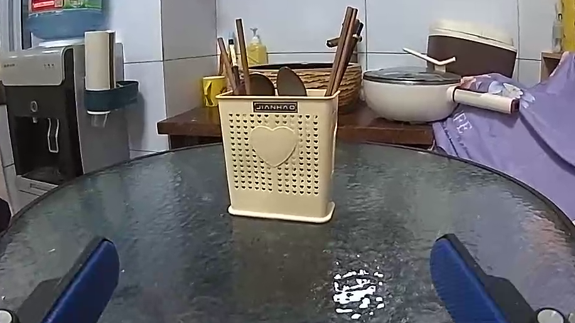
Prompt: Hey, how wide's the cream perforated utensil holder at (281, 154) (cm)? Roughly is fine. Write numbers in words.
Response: Fourteen centimetres.

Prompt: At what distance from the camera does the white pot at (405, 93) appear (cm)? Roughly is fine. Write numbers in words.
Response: Ninety-five centimetres.

